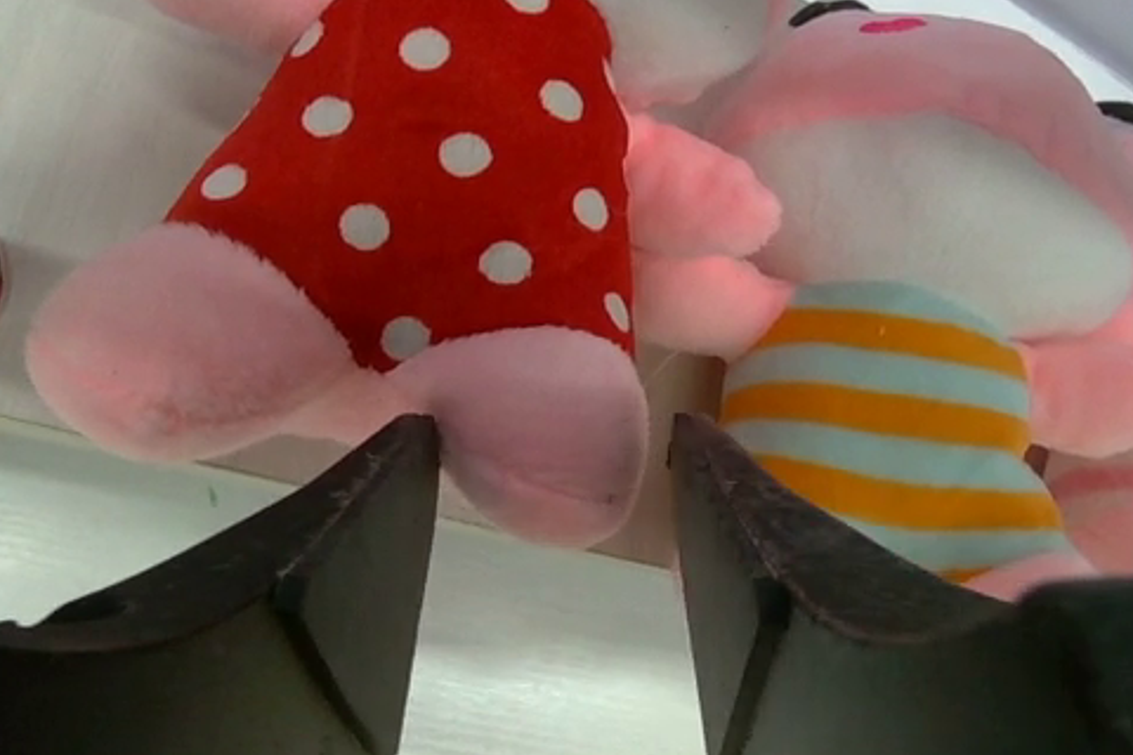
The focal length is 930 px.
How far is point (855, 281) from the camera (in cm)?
21.3
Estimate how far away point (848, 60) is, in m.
0.220
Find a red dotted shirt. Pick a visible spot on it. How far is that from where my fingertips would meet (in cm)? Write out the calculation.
Where the fingertips would meet: at (553, 432), depth ≈ 14.9 cm
Red dotted shirt: at (423, 166), depth ≈ 15.0 cm
Ahead = object depth - fingertip depth = 15.0 - 14.9 = 0.1 cm
Right of the fingertips ≈ -2.1 cm
Down from the fingertips ≈ -4.3 cm
Total distance = √(ahead² + right² + down²) = √(0.1² + (-2.1)² + (-4.3)²) = 4.8 cm
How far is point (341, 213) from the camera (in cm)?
14.8
